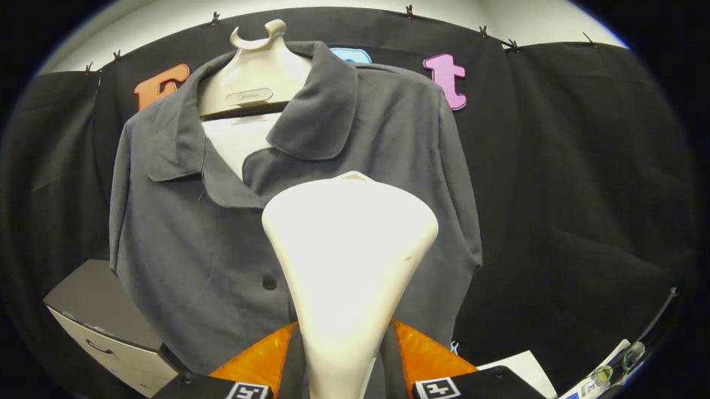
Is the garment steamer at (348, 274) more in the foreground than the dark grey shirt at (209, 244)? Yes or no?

yes

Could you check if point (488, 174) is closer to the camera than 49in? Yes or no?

yes

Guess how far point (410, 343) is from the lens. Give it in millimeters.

Somewhere near 96mm.

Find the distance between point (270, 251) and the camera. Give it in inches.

Close to 9.1in.

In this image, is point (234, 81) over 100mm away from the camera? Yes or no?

yes

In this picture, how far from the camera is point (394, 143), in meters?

It's roughly 0.226m from the lens.

